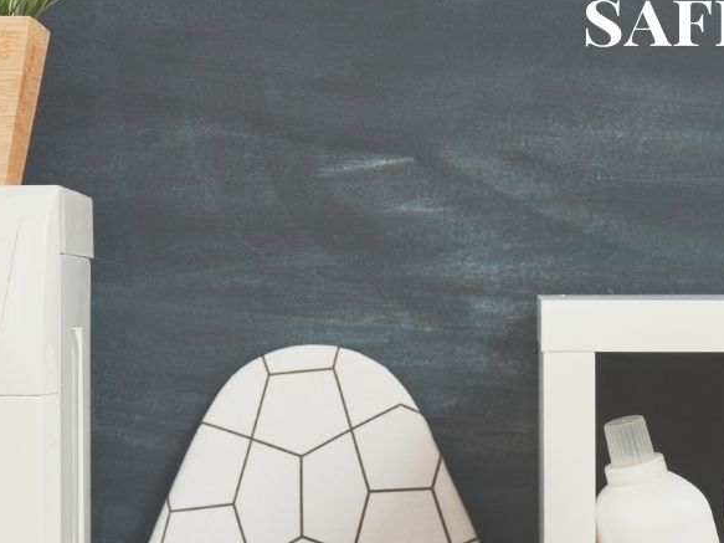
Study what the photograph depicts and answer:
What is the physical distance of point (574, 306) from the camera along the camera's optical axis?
4.73 feet

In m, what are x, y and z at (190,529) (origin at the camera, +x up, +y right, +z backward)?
(-0.27, -0.18, -1.79)

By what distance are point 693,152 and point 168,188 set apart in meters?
0.57

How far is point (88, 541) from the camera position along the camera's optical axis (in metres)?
1.80

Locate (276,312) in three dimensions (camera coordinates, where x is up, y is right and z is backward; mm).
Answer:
(-44, -92, -1840)

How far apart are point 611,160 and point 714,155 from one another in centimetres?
11

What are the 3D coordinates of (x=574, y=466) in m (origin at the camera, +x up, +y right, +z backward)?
(-0.17, 0.18, -1.44)

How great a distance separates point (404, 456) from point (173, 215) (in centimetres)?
36

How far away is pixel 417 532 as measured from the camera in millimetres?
1772

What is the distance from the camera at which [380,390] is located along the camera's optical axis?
1799 mm

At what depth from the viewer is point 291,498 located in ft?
5.86

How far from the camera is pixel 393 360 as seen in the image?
1.83m

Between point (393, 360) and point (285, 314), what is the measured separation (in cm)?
13

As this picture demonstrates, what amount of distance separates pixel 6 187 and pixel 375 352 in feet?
1.59

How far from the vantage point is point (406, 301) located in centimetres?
183

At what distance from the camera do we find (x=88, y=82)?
72.5 inches

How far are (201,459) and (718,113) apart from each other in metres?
0.66

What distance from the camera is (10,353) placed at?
1462 millimetres
